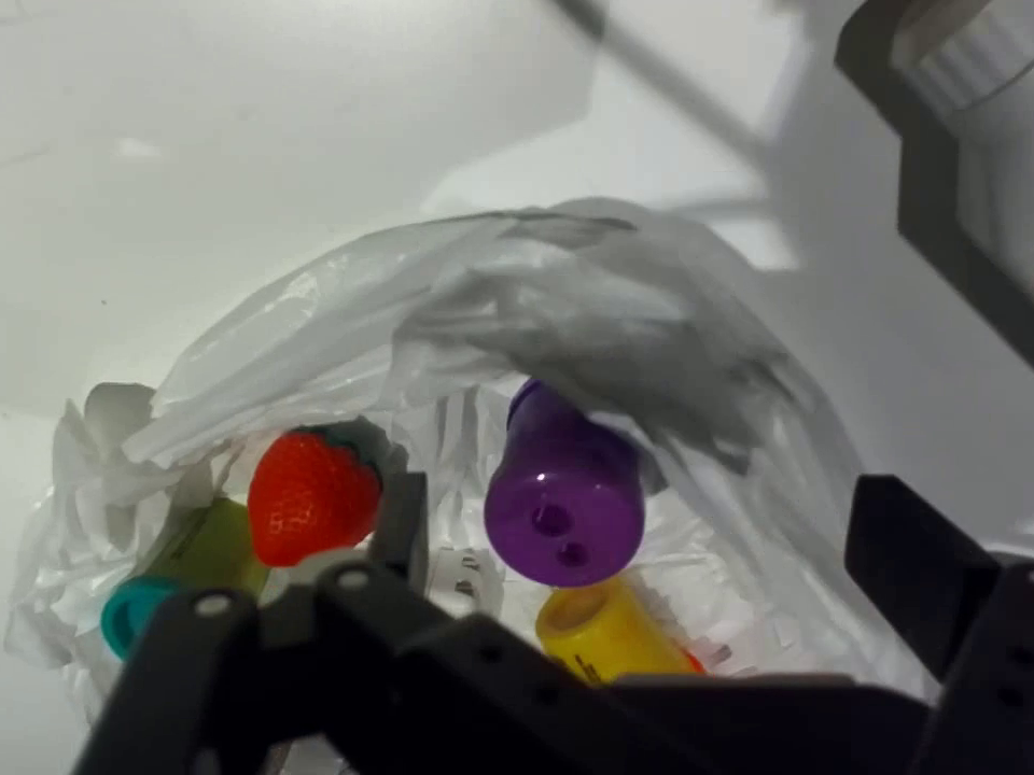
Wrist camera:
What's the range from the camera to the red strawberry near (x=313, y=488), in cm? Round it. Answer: 26 cm
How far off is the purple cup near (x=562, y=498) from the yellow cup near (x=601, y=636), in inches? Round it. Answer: 3 in
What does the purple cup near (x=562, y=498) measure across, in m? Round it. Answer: 0.04 m
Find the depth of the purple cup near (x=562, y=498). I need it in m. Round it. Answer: 0.22 m
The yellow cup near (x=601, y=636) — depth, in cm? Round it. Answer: 27 cm
